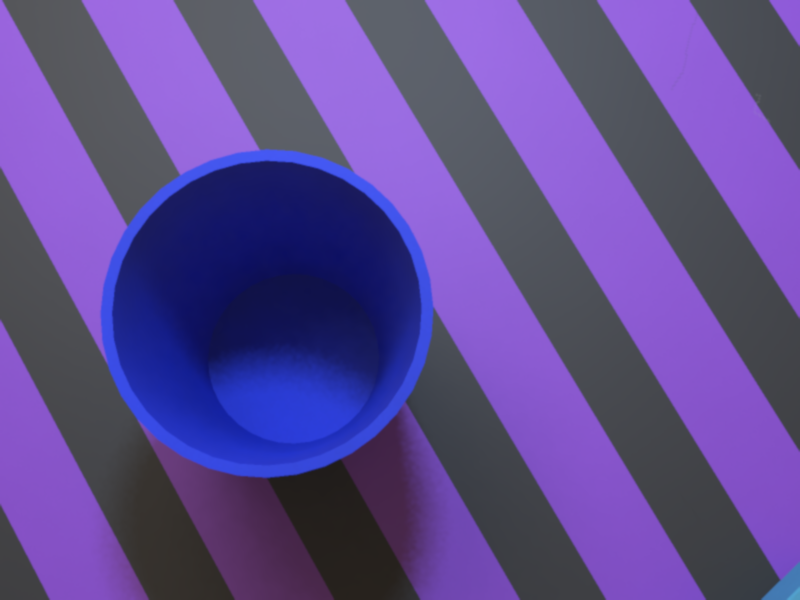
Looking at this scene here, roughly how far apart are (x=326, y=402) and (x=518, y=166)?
0.100 metres

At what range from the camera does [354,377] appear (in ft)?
1.481

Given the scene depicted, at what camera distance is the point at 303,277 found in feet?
1.501

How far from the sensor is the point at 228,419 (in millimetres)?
442

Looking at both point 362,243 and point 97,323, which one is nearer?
point 362,243

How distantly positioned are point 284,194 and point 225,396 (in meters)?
0.084

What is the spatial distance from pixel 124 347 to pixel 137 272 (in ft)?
0.071

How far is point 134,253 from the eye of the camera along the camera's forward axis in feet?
1.235

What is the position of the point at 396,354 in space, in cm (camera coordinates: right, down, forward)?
(-0.1, 1.6, 41.0)

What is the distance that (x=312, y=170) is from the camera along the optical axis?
0.378 metres

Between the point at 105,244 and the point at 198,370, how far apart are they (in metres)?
0.057

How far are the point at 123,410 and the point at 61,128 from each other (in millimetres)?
96

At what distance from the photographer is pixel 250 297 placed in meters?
0.456

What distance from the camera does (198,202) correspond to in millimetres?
387

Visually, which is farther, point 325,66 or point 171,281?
point 325,66

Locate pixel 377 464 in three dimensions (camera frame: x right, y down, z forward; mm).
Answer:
(-7, 52, 450)

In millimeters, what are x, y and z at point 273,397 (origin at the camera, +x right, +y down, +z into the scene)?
(-40, 31, 450)

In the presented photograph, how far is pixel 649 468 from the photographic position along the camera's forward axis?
1.474 feet

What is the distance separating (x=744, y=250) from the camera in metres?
0.462

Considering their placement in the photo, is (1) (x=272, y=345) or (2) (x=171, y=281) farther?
(1) (x=272, y=345)

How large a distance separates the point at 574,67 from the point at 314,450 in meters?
0.166
